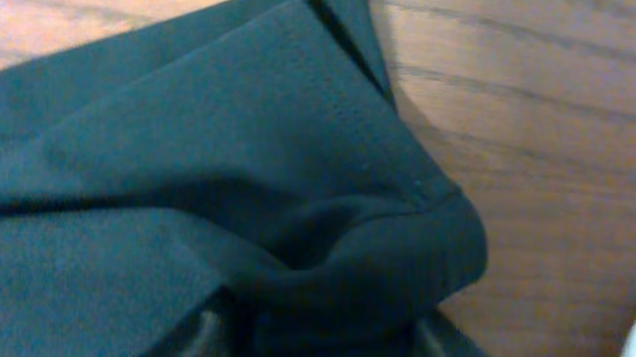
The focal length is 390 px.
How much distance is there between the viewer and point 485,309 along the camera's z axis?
0.101 metres

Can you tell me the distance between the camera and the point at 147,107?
116mm

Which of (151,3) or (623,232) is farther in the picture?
(151,3)

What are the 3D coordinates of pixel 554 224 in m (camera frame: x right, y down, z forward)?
(0.062, 0.012, 0.103)

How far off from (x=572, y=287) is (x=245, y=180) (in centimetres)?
9.1

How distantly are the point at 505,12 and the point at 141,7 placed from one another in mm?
112

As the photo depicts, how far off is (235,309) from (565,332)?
8.3 centimetres

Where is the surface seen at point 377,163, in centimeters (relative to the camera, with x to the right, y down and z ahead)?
(1.6, -0.4, 10.7)

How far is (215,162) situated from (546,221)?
0.091 m

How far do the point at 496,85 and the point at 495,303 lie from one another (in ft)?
0.196

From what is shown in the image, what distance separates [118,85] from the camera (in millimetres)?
119

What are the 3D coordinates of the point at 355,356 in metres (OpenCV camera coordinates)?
(0.009, 0.045, 0.099)

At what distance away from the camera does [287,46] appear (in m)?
0.112

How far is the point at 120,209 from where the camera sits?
0.115 m

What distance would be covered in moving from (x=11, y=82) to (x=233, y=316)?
0.342ft

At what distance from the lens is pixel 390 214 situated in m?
0.105

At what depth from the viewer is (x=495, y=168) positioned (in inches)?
4.19

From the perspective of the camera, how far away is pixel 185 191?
113 mm

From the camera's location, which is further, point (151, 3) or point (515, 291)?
point (151, 3)

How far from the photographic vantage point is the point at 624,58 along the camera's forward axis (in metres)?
0.108
